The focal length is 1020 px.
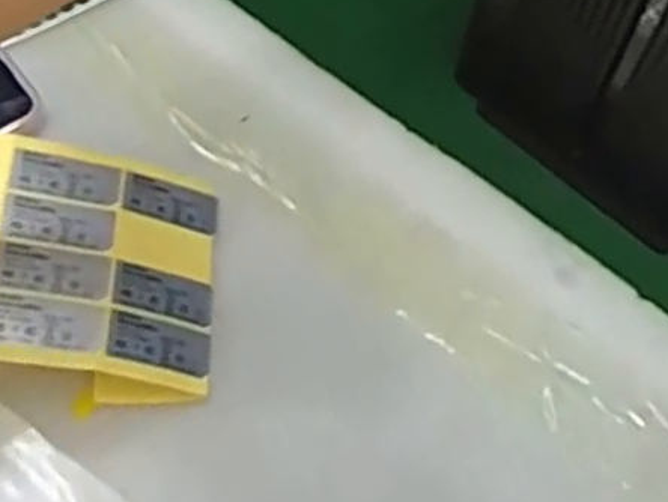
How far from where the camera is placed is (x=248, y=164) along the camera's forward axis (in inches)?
21.81

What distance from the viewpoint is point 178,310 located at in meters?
0.496

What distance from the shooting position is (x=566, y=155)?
22.29 inches

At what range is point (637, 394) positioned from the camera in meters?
0.500

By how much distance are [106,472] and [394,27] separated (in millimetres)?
333

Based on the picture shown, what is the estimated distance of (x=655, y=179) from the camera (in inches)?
20.77

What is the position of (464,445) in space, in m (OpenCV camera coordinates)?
(0.061, 0.092, 0.492)

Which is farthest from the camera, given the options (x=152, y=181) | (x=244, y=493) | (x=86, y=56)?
(x=86, y=56)

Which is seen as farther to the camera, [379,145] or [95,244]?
[379,145]

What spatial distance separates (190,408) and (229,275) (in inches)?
2.85

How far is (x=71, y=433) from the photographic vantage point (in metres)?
0.478

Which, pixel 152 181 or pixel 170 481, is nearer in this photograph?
pixel 170 481

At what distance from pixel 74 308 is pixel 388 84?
10.76 inches

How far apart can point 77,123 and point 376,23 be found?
0.209 m

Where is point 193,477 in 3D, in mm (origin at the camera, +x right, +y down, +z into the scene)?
(-65, 104, 474)

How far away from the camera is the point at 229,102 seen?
568 mm

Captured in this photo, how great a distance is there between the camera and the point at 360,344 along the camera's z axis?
517 mm

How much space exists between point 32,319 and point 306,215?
158 millimetres

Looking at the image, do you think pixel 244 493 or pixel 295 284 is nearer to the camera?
pixel 244 493

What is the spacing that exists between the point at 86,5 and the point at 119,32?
3.0 centimetres

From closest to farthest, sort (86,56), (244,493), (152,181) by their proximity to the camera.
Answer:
(244,493)
(152,181)
(86,56)

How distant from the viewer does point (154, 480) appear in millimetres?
473

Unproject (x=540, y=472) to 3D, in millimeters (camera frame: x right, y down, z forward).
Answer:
(96, 103, 486)
